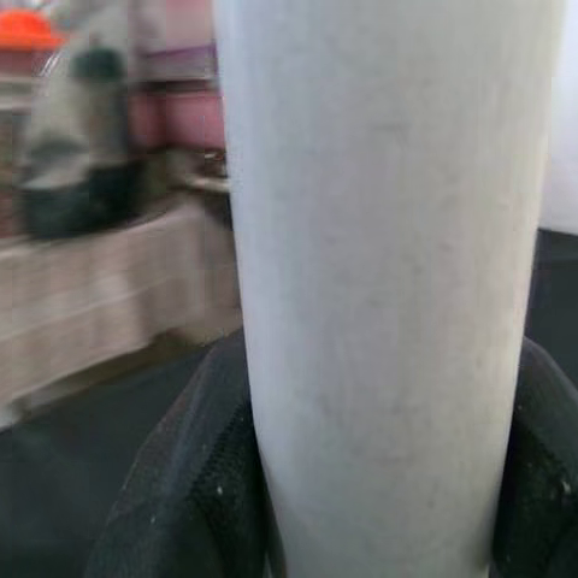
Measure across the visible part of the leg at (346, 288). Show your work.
Physical span ~ 3.4 cm
Edges: (241, 288), (529, 288)
Apparent span = 529 - 241 = 288 px
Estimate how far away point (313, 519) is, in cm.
6.0
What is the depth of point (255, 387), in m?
0.061
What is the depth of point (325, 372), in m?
0.054
